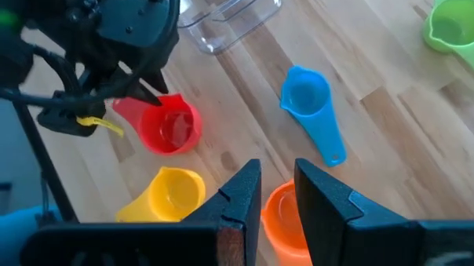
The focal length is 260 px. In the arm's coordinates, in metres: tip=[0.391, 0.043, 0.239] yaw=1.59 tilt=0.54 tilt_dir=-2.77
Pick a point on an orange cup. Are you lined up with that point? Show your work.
Orange cup: at (279, 213)
Going straight down, the gripper lands at: (301, 164)
Offset right in the picture ~ -0.026 m
Offset up in the picture ~ -0.061 m
Picture right, in the arm's axes = (cos(yaw), sin(yaw)) = (cos(1.59), sin(1.59)) = (-0.019, 1.000)
Picture up, in the arm's axes = (-sin(yaw), cos(yaw)) = (-1.000, -0.019)
Move = offset right * picture right + offset up * picture up = -0.026 * (-0.019, 1.000) + (-0.061) * (-1.000, -0.019) = (0.061, -0.025) m
Target = tip + move = (0.391, 0.043) + (0.061, -0.025) = (0.452, 0.018) m
Distance to move = sqrt(0.061**2 + (-0.025)**2) = 0.066 m
Lined up (within 0.02 m)? 0.066 >= 0.02, so no
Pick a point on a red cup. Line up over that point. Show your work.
Red cup: at (166, 124)
Going straight down, the gripper lands at: (301, 164)
Offset right in the picture ~ -0.194 m
Offset up in the picture ~ 0.058 m
Picture right, in the arm's axes = (cos(yaw), sin(yaw)) = (cos(1.59), sin(1.59)) = (-0.019, 1.000)
Picture up, in the arm's axes = (-sin(yaw), cos(yaw)) = (-1.000, -0.019)
Move = offset right * picture right + offset up * picture up = -0.194 * (-0.019, 1.000) + 0.058 * (-1.000, -0.019) = (-0.054, -0.195) m
Target = tip + move = (0.391, 0.043) + (-0.054, -0.195) = (0.337, -0.152) m
Distance to move = sqrt((-0.054)**2 + (-0.195)**2) = 0.202 m
Lined up before the move (within 0.02 m)? 0.202 >= 0.02, so no
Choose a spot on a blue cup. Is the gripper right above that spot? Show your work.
Blue cup: at (306, 94)
Going straight down, the gripper lands at: (301, 164)
Offset right in the picture ~ 0.010 m
Offset up in the picture ~ 0.093 m
Picture right, in the arm's axes = (cos(yaw), sin(yaw)) = (cos(1.59), sin(1.59)) = (-0.019, 1.000)
Picture up, in the arm's axes = (-sin(yaw), cos(yaw)) = (-1.000, -0.019)
Move = offset right * picture right + offset up * picture up = 0.010 * (-0.019, 1.000) + 0.093 * (-1.000, -0.019) = (-0.093, 0.008) m
Target = tip + move = (0.391, 0.043) + (-0.093, 0.008) = (0.298, 0.051) m
Distance to move = sqrt((-0.093)**2 + 0.008**2) = 0.093 m
Lined up (within 0.02 m)? 0.093 >= 0.02, so no
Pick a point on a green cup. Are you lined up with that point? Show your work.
Green cup: at (457, 31)
Going straight down, the gripper lands at: (301, 164)
Offset right in the picture ~ 0.207 m
Offset up in the picture ~ 0.172 m
Picture right, in the arm's axes = (cos(yaw), sin(yaw)) = (cos(1.59), sin(1.59)) = (-0.019, 1.000)
Picture up, in the arm's axes = (-sin(yaw), cos(yaw)) = (-1.000, -0.019)
Move = offset right * picture right + offset up * picture up = 0.207 * (-0.019, 1.000) + 0.172 * (-1.000, -0.019) = (-0.176, 0.204) m
Target = tip + move = (0.391, 0.043) + (-0.176, 0.204) = (0.215, 0.247) m
Distance to move = sqrt((-0.176)**2 + 0.204**2) = 0.269 m
Lined up (within 0.02 m)? 0.269 >= 0.02, so no
